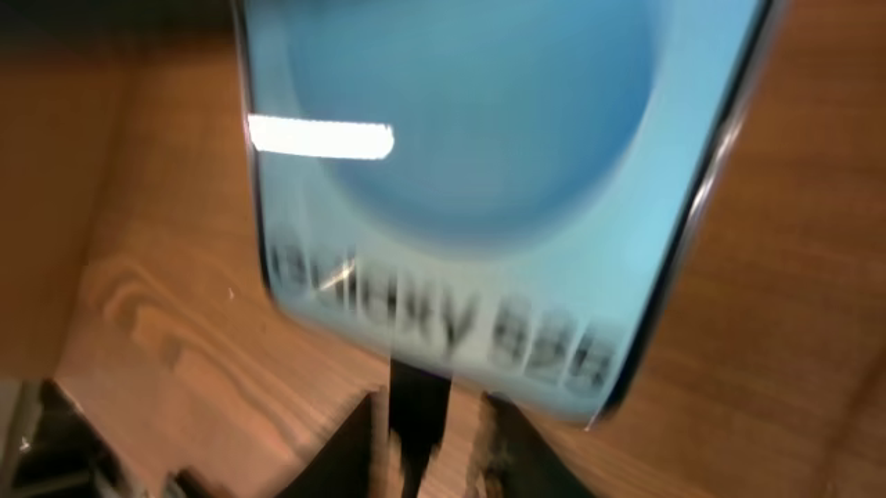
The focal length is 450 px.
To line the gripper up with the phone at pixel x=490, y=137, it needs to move 0.8 cm to the right.
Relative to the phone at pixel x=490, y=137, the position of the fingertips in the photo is lower.
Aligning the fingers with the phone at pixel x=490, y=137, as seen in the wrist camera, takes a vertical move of 5.9 cm up.
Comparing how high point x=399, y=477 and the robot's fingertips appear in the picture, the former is lower.
